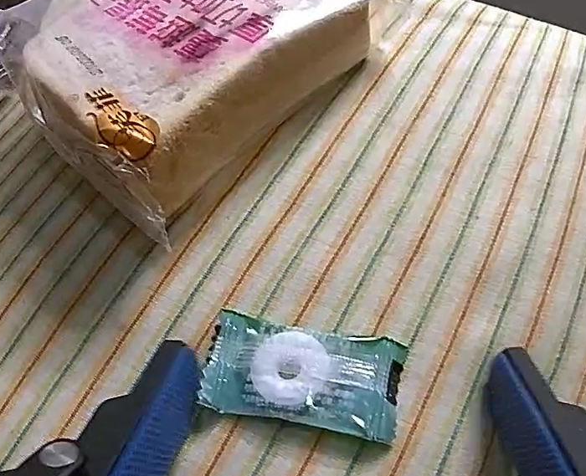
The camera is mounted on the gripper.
### At what distance from the camera does the surface at column 476, row 92 appear? [inches] Reply in plain English.
I'd estimate 6.6 inches.

### Which lies at the greater depth: the surface at column 560, row 79 or the surface at column 305, row 215? Reply in plain English.
That would be the surface at column 560, row 79.

### Tell me how far into the scene the surface at column 152, row 194 sits, measured from the camera. [inches] Reply in plain English.
Roughly 5.0 inches from the viewpoint.

